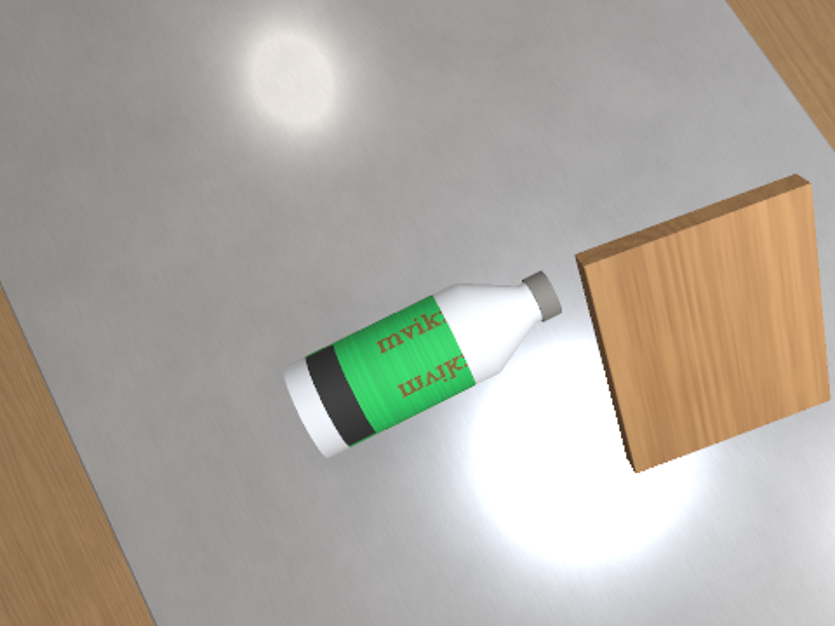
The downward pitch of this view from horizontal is 76°.
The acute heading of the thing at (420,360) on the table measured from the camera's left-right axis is 26°.
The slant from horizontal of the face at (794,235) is 44°.
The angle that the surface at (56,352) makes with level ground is 0°.
